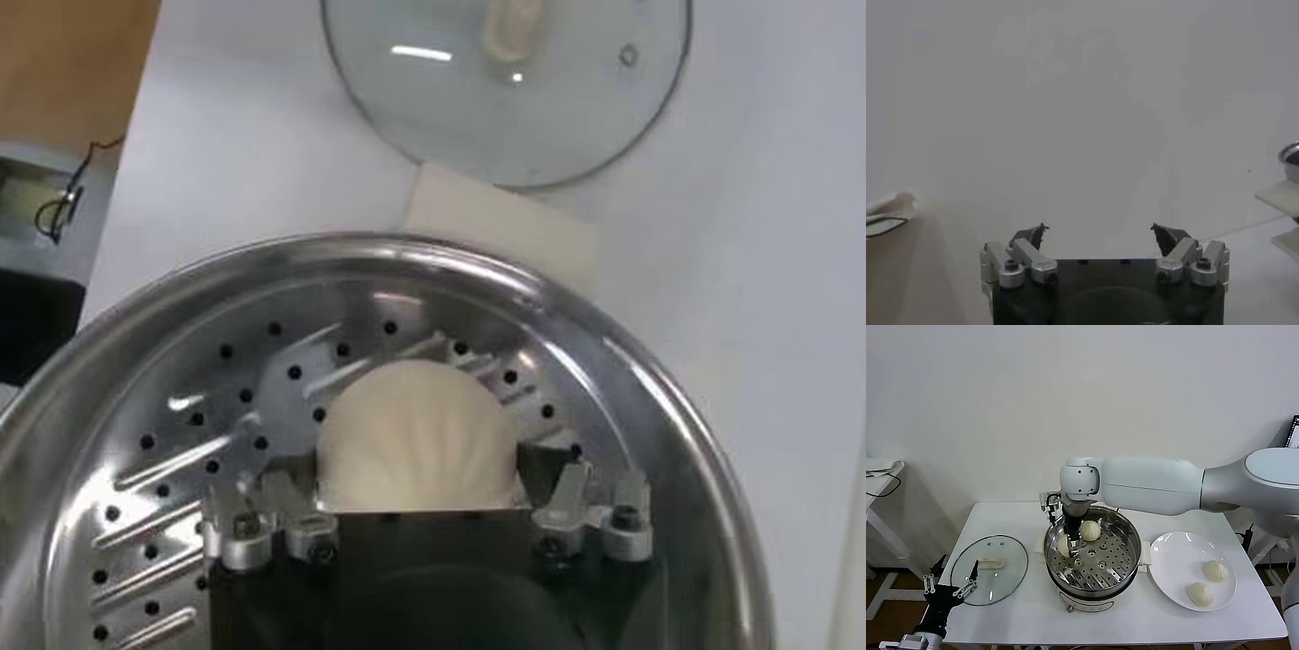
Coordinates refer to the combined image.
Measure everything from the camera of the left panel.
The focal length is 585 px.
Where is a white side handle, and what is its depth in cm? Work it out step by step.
Location: (497, 221)
Edges: (412, 194), (596, 261)
Size in the image = √((596 - 412)² + (261 - 194)²) = 196 px
Actual size ≈ 7.6 cm
Depth = focal length · actual size / size in the image = 585 · 7.6 / 196 = 22.7 cm
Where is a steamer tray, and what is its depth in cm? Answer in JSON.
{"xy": [174, 478], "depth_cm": 26.8}
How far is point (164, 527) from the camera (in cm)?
26.6
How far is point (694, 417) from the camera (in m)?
0.21
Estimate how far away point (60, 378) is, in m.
0.21
